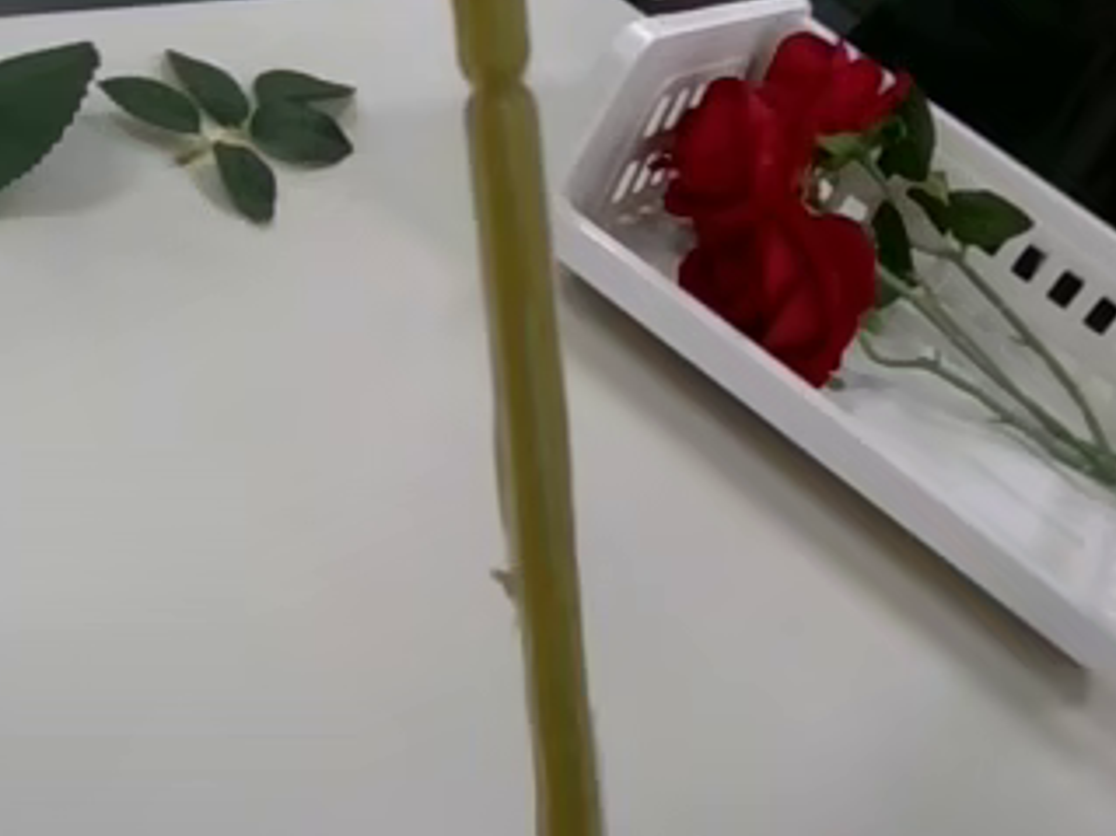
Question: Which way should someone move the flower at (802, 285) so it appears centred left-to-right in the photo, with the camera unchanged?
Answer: left

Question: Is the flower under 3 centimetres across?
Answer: no

